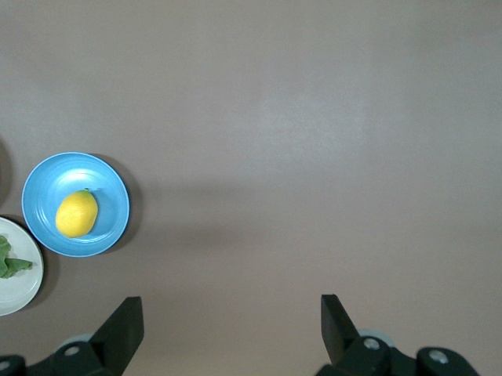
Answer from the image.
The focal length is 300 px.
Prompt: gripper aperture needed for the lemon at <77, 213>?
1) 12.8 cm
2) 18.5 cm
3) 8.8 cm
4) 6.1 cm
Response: 4) 6.1 cm

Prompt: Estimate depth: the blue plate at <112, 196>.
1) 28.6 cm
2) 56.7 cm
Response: 2) 56.7 cm

